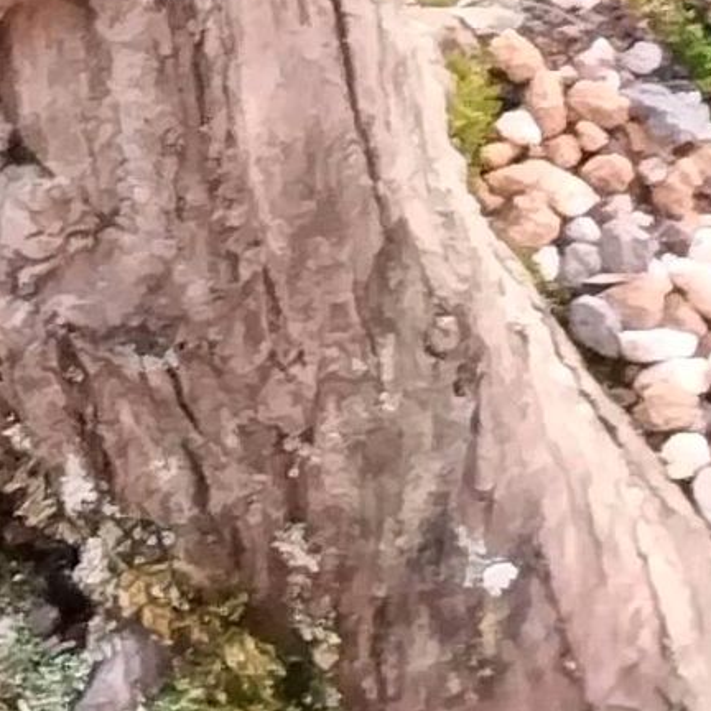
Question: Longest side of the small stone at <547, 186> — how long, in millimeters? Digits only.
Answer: 11

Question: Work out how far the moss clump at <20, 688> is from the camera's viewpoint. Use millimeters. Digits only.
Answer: 274

